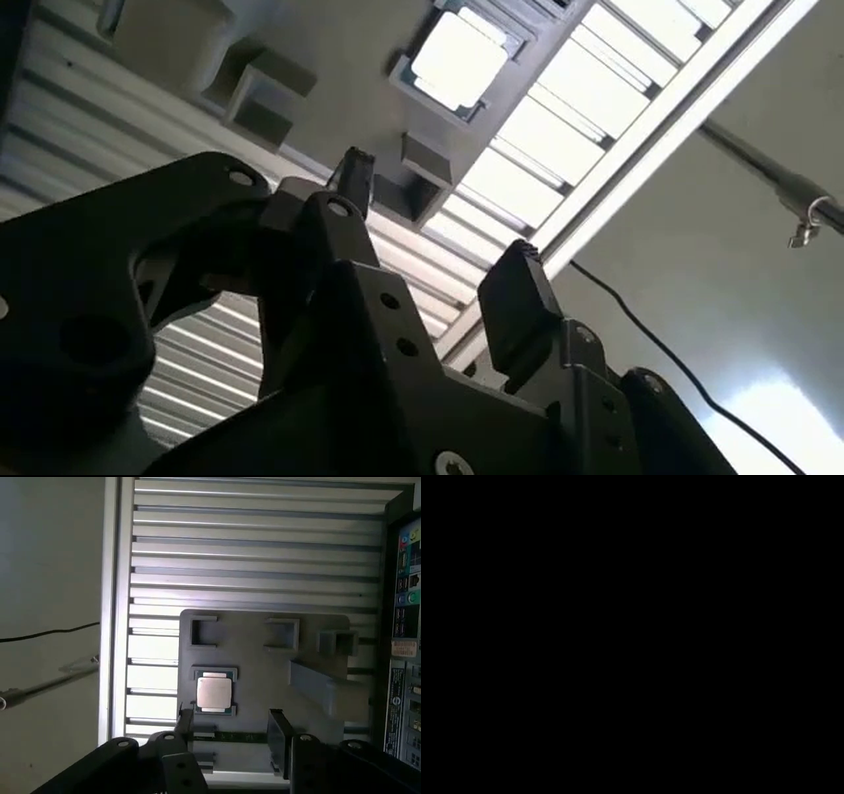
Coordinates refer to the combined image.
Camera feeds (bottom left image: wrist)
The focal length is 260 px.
grip width for the chip near [214, 692] (cm): 4.3
the chip near [214, 692] camera range (cm): 31.9
